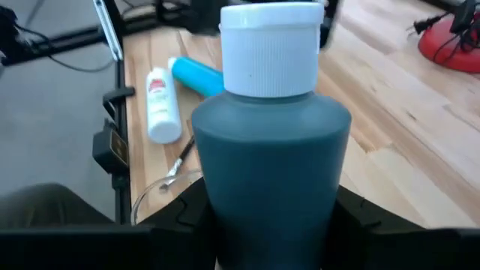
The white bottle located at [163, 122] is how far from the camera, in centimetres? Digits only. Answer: 34.9
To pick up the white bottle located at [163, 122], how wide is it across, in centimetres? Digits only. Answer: 4.6
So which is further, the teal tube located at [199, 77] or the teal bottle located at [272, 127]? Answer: teal tube
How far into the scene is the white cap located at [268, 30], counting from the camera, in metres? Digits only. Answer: 0.058
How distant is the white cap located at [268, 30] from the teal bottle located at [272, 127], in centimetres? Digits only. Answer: 2.3
